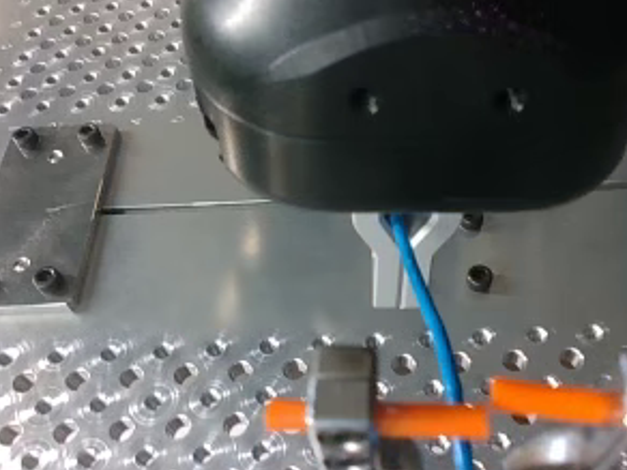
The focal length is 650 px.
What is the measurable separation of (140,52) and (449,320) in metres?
0.224

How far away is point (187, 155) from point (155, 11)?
11.6 cm

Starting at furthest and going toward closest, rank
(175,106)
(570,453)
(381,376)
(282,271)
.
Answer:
(175,106)
(282,271)
(381,376)
(570,453)

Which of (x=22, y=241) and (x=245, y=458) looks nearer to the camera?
(x=245, y=458)

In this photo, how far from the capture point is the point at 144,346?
0.252 m

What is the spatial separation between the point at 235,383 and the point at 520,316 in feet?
0.359

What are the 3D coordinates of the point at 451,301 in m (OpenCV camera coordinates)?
(0.054, 0.026, 0.249)

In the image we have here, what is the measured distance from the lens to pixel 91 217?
0.287 meters

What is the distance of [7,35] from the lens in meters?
0.377

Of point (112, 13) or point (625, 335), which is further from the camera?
point (112, 13)

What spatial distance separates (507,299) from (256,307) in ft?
0.320

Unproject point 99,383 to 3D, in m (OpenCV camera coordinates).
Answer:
(-0.079, 0.055, 0.245)

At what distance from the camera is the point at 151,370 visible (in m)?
0.245

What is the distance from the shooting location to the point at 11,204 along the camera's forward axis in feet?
0.968

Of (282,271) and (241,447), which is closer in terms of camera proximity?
(241,447)

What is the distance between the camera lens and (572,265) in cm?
25.2

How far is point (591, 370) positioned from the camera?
226 millimetres

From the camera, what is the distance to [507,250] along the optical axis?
0.852ft

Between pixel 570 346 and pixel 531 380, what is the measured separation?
2.0cm

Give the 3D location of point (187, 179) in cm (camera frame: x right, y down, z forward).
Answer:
(-5.6, -2.5, 30.0)

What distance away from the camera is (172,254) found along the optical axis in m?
0.276

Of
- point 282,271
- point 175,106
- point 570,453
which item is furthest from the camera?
point 175,106

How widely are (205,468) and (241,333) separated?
0.051m
